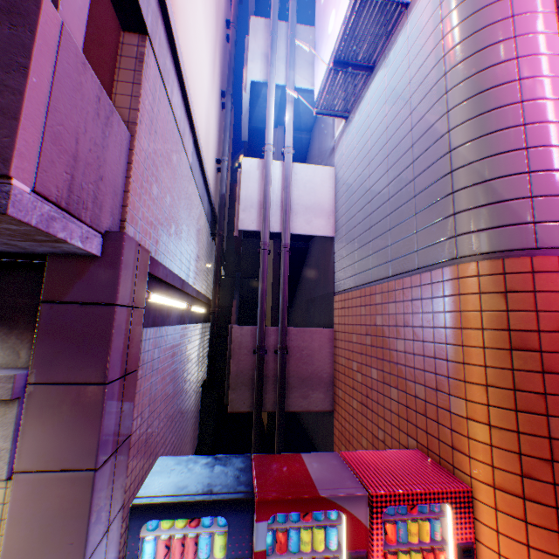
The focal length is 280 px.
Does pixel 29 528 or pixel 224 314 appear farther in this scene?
pixel 224 314

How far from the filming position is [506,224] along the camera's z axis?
2986 mm

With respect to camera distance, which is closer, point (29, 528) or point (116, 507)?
point (29, 528)

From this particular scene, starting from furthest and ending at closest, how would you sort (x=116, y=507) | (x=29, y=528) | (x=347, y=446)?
(x=347, y=446) > (x=116, y=507) > (x=29, y=528)

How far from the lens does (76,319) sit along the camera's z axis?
2.12 meters

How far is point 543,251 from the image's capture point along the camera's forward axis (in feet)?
9.30

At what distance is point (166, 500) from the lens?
2555 millimetres

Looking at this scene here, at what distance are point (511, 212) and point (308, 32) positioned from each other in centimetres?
912

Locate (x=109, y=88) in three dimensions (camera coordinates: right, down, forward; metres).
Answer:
(-1.72, -1.93, 2.83)

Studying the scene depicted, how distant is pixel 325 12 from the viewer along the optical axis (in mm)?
6445

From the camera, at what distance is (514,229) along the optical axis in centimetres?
294

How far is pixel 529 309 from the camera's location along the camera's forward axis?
110 inches

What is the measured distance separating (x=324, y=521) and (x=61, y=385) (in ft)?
9.00

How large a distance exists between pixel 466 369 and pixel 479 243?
142 cm

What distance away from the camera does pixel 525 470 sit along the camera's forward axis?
8.66 feet

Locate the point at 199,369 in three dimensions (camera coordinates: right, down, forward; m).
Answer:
(-2.29, 2.59, 8.02)

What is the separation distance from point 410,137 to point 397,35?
2168mm

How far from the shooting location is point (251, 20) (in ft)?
27.7

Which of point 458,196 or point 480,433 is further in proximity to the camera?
point 458,196

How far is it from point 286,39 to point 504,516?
11403mm

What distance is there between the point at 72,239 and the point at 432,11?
549 centimetres

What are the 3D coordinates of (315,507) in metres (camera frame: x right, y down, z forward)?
(0.35, 2.19, 2.68)

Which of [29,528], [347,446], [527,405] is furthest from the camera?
[347,446]
